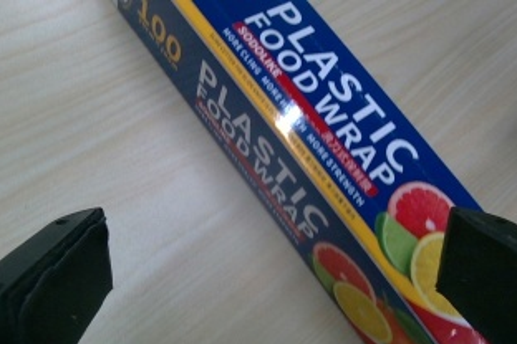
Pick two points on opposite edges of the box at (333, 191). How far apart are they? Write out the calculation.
True size: about 7.0 cm
Edges: (282, 229), (416, 131)
Size in pixels = sqrt((416 - 282)^2 + (229 - 131)^2) = 166 px
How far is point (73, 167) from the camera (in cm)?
16.6
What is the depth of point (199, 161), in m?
0.179
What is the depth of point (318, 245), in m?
0.155
